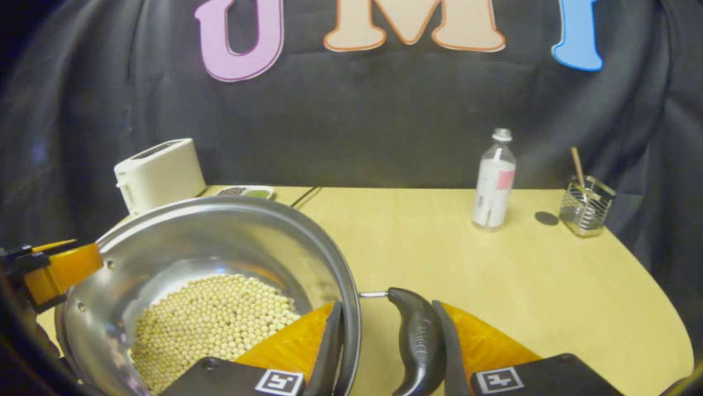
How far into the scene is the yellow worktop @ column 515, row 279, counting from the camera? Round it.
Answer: I'd say 32 centimeters.
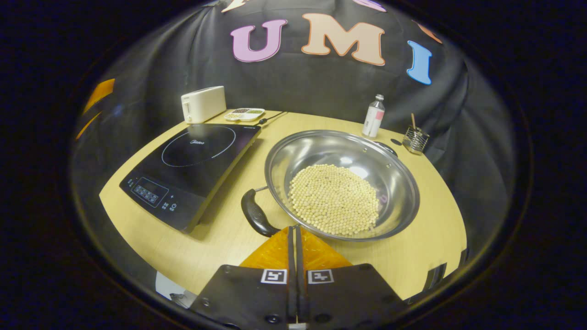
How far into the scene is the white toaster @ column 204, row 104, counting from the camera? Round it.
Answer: I'd say 49 centimeters.
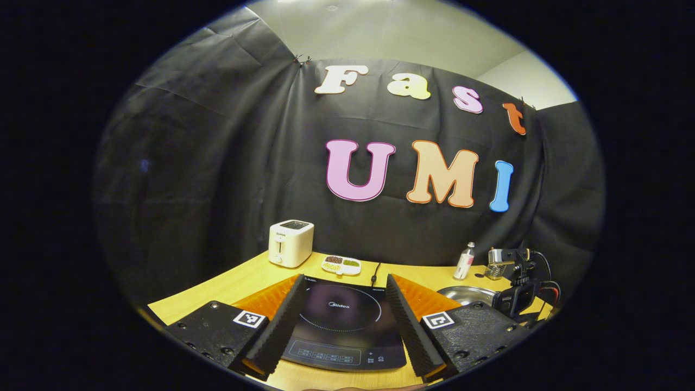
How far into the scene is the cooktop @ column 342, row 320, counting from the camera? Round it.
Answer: I'd say 27 centimeters.
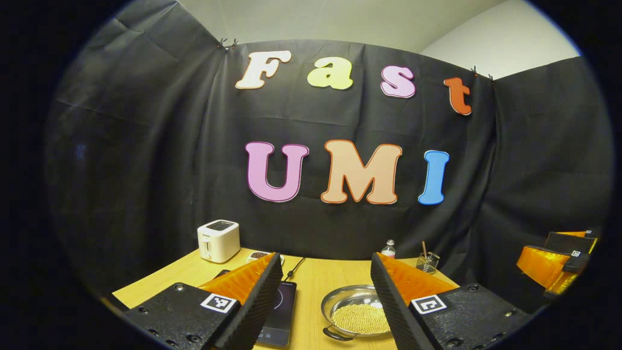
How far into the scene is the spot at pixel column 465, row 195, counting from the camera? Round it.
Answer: I'd say 71 centimeters.
